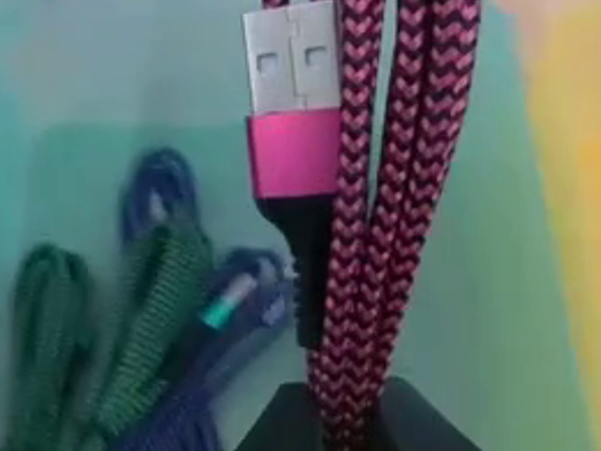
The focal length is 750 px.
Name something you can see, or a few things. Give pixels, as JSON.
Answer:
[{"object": "coiled USB cable", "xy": [350, 142]}]

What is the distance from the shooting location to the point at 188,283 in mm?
249

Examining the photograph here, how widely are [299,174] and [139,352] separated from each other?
15.5 cm

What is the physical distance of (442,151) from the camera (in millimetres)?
87

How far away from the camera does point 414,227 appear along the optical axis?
0.089m

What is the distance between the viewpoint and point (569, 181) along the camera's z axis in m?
0.320

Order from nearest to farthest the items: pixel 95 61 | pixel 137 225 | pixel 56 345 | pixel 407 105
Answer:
pixel 407 105 → pixel 56 345 → pixel 137 225 → pixel 95 61

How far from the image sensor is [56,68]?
0.320 m

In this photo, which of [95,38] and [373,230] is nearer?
[373,230]

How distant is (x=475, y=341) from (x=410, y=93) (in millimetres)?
208

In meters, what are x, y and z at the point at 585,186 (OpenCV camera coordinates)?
(0.119, -0.016, 0.321)

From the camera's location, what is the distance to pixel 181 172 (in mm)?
291

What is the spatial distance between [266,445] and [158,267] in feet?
0.589

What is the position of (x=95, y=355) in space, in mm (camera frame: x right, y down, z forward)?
(-68, 43, 242)

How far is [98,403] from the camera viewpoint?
0.718ft

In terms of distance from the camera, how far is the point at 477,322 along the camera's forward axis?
0.283m

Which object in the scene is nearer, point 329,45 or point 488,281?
point 329,45

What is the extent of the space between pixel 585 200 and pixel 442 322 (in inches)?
3.42
